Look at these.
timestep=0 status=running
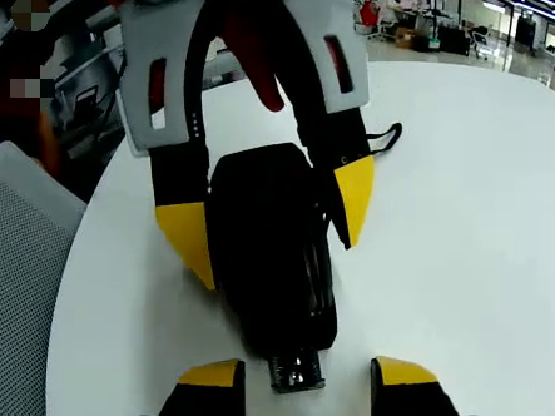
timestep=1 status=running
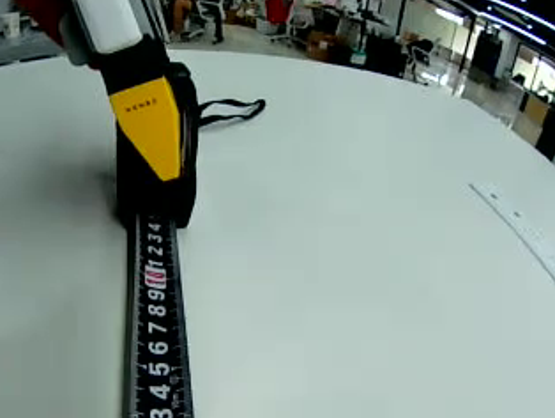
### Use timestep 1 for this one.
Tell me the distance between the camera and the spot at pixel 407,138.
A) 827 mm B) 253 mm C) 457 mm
C

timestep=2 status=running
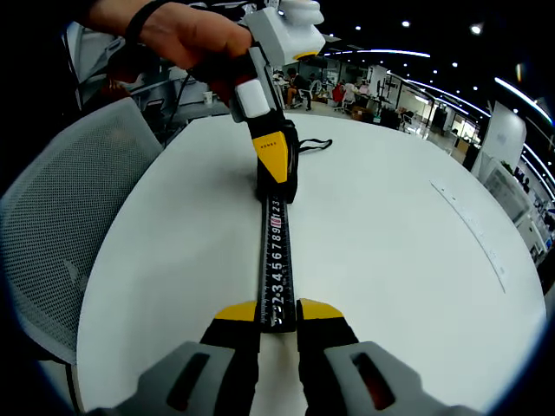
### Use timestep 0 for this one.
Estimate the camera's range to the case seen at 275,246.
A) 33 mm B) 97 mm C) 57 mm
B

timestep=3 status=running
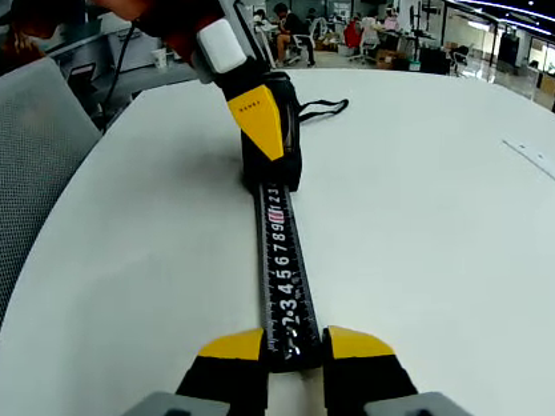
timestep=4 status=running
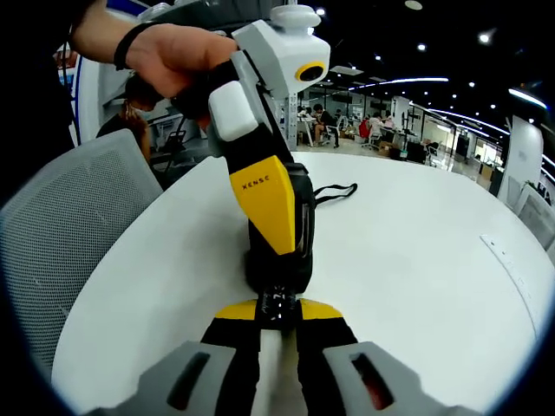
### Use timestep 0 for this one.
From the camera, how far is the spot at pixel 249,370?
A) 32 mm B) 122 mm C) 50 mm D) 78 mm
B

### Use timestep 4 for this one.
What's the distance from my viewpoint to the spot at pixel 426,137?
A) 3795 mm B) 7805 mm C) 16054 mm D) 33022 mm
A

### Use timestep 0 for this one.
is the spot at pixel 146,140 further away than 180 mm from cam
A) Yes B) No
B

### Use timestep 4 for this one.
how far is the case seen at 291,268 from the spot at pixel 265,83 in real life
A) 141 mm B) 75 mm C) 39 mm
A

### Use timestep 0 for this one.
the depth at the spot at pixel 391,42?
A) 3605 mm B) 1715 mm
A

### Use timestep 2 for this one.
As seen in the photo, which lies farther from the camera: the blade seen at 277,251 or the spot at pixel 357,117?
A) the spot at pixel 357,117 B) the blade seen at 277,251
A

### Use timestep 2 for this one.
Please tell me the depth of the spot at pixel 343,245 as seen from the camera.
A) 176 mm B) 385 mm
A

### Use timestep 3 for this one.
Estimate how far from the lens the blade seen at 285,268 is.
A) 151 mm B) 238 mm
A

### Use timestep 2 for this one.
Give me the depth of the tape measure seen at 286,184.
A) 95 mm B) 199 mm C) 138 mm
B

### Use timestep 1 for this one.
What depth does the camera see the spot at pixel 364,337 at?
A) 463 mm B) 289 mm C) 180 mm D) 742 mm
C

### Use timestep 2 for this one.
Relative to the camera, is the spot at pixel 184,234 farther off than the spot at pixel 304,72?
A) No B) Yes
A

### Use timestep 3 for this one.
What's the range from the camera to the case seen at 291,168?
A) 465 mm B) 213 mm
B

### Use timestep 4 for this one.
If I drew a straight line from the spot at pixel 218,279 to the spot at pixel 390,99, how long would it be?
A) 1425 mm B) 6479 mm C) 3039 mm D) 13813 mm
B

